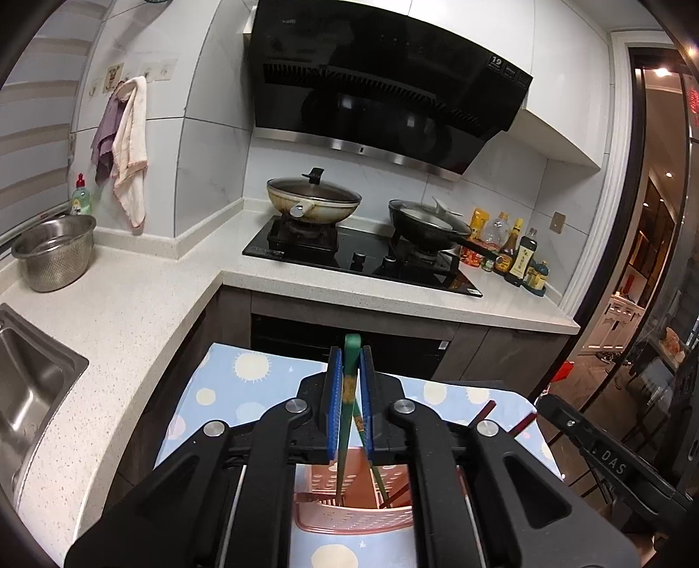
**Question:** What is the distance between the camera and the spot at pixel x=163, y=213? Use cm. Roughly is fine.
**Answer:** 53

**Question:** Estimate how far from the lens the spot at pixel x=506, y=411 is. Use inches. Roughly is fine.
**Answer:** 18

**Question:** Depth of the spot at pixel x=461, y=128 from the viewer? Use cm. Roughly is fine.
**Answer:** 83

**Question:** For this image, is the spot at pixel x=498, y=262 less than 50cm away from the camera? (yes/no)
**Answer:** no

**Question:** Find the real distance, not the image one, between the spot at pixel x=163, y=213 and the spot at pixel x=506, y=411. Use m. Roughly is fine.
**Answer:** 0.91

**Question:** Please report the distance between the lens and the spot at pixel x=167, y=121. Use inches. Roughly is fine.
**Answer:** 17

